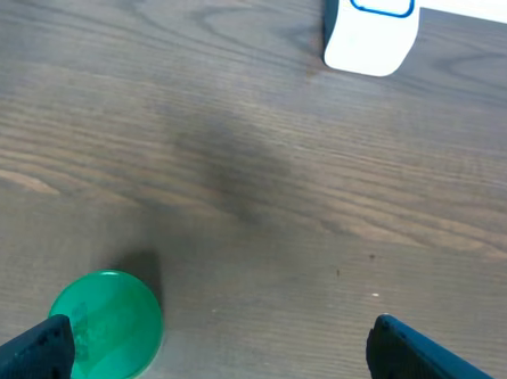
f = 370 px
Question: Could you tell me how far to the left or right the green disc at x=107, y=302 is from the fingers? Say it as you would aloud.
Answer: Six centimetres left.

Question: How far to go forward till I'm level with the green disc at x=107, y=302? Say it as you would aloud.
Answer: Ten centimetres.

